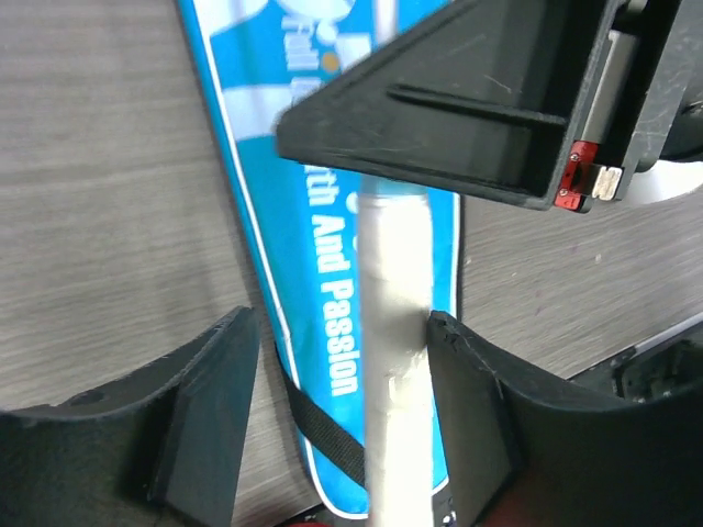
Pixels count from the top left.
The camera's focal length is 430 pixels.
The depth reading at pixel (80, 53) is 222mm.
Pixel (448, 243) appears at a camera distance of 285mm.
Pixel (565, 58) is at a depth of 116mm.
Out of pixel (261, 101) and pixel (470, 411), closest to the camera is pixel (470, 411).
